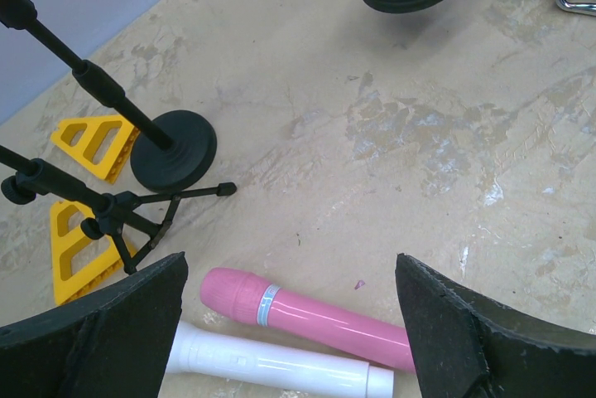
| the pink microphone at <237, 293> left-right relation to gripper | left |
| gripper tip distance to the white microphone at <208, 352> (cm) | 20.1 |
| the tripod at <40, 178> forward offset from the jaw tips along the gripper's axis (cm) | 9.8 |
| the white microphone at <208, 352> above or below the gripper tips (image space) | below |
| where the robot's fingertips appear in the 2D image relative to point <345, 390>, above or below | above |
